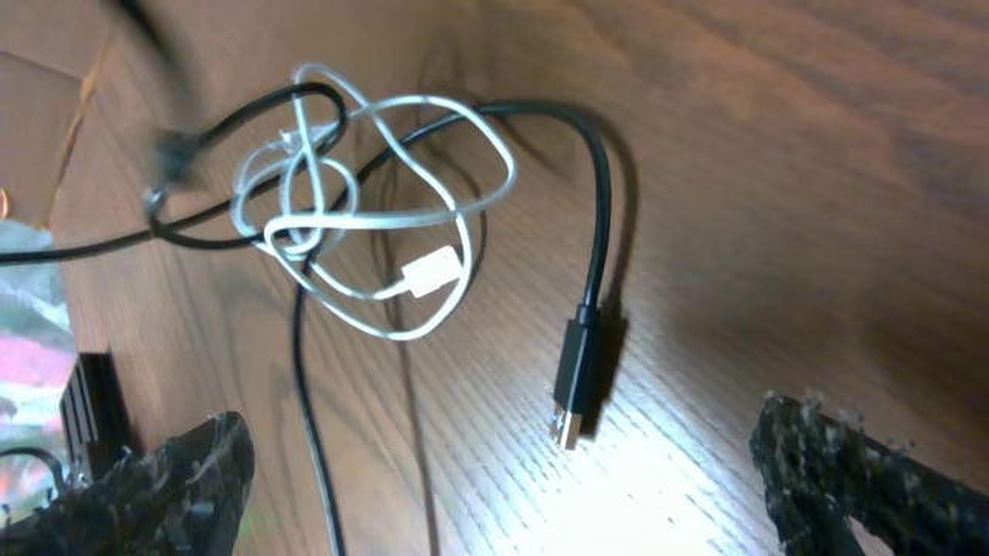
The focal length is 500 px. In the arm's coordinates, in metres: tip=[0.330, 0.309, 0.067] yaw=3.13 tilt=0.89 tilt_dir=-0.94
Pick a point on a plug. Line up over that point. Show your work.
Plug: pixel (581, 339)
Spot straight below the gripper: (634, 439)
Gap right in the picture: about -0.011 m
Gap up in the picture: about 0.030 m
Picture right, in the arm's axes = (cos(yaw), sin(yaw)) = (cos(3.13), sin(3.13)) = (-1.000, 0.012)
Picture up, in the arm's axes = (-sin(yaw), cos(yaw)) = (-0.012, -1.000)
Move = gap right * picture right + gap up * picture up = -0.011 * (-1.000, 0.012) + 0.030 * (-0.012, -1.000) = (0.011, -0.030) m
New position = tip + move = (0.330, 0.309) + (0.011, -0.030) = (0.341, 0.279) m
Distance to move = sqrt(0.011^2 + (-0.030)^2) = 0.032 m
Lined up already (within 0.02 m)? 0.032 >= 0.02, so no
